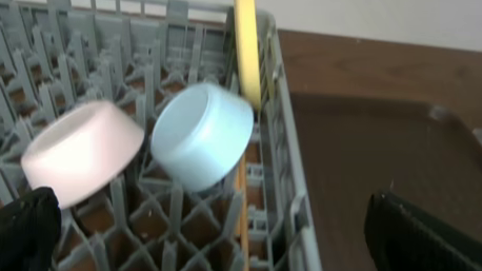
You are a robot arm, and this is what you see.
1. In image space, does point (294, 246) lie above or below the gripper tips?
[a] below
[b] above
a
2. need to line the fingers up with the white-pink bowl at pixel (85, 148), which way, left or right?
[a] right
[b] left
b
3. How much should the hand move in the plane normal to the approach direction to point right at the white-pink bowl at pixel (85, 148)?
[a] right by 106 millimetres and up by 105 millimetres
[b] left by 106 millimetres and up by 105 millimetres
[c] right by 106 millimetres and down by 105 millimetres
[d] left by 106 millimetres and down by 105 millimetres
d
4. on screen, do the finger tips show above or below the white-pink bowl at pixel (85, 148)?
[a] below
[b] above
a
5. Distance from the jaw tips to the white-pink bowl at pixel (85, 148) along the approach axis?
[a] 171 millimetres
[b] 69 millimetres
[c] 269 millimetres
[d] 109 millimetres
a
